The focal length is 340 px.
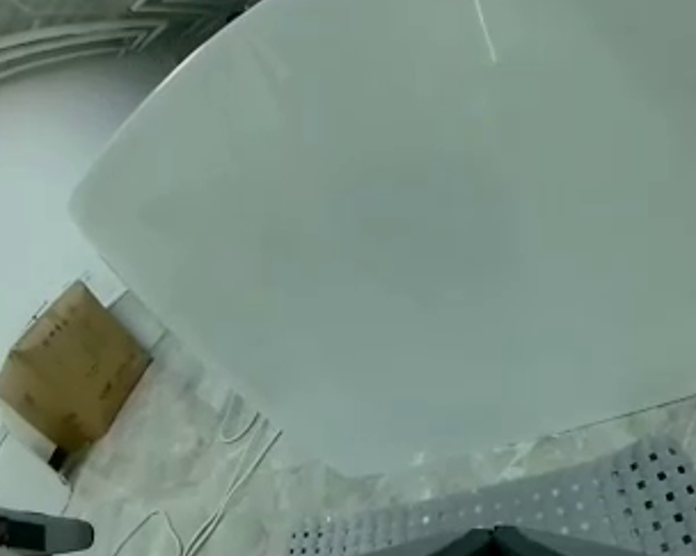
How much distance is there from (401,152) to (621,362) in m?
0.327

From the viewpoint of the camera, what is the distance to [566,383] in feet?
1.097

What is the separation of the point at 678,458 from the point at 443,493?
33.6 centimetres

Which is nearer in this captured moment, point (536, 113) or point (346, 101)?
point (536, 113)

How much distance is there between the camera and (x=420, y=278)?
31.1 cm

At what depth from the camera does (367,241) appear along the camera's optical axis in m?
0.304

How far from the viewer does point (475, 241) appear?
10.89 inches

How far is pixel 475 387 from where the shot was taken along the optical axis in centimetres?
37.3

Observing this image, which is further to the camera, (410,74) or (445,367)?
(445,367)

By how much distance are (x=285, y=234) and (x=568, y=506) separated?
0.437 m

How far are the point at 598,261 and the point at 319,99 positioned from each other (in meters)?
0.260

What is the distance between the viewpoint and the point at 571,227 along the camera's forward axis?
24.3 cm

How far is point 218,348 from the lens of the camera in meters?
0.437

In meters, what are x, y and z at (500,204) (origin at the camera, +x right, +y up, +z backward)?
(0.113, 0.061, -0.253)

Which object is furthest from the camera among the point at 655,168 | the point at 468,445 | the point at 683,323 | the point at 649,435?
the point at 468,445

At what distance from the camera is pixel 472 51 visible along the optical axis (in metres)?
0.206

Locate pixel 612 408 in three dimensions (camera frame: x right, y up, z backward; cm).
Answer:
(33.8, -16.7, -33.7)

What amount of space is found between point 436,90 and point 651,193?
0.605ft

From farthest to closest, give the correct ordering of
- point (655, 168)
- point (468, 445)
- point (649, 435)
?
1. point (468, 445)
2. point (649, 435)
3. point (655, 168)

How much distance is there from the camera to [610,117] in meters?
0.192

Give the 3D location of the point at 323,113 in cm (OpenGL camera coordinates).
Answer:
(-2.2, 11.7, -25.8)

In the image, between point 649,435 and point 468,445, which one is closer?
point 649,435

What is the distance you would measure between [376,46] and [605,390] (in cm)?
42.8
